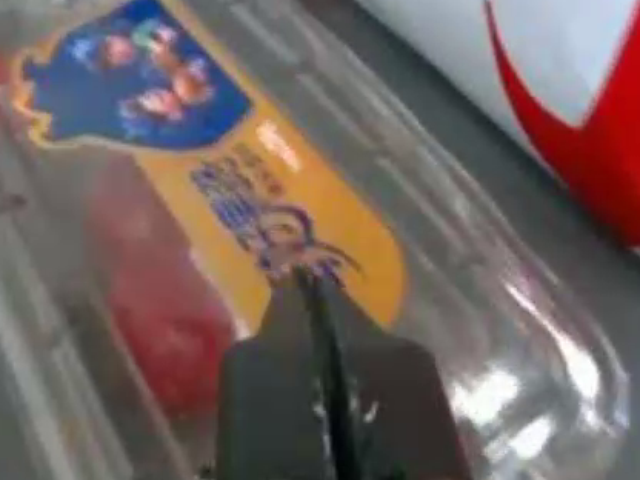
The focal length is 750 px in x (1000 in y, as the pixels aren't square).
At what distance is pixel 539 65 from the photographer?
0.31 m

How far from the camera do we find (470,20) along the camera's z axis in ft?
1.08

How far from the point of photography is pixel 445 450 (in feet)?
0.36

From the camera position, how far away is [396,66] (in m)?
0.36

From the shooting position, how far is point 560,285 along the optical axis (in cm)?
27.1

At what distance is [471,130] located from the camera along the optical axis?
1.103 ft

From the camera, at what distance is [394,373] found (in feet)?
0.40

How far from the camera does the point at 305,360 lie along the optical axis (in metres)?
0.12
